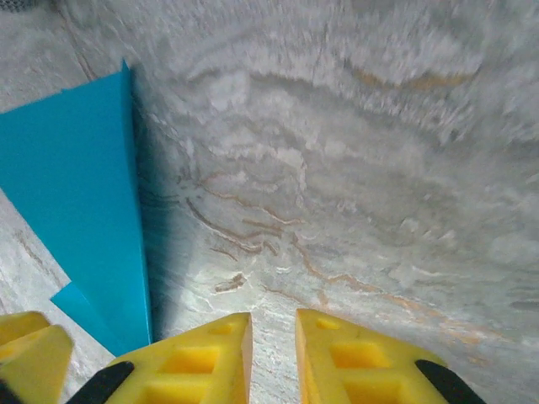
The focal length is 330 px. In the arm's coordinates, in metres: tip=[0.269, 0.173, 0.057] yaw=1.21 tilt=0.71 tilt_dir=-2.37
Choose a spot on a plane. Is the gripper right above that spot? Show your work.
Plane: pixel (76, 194)
Spot straight below the gripper: (342, 279)
Error right in the picture ≈ -0.136 m
Error up in the picture ≈ 0.028 m
Picture right, in the arm's axes = (cos(yaw), sin(yaw)) = (cos(1.21), sin(1.21)) = (0.353, 0.936)
Picture up, in the arm's axes = (-sin(yaw), cos(yaw)) = (-0.936, 0.353)
Move = error right × picture right + error up × picture up = -0.136 × (0.353, 0.936) + 0.028 × (-0.936, 0.353) = (-0.074, -0.117) m
New position = tip + move = (0.269, 0.173) + (-0.074, -0.117) = (0.195, 0.056) m
Distance to move = √((-0.074)² + (-0.117)²) = 0.138 m
Lined up (within 0.02 m)? 0.138 ≥ 0.02, so no
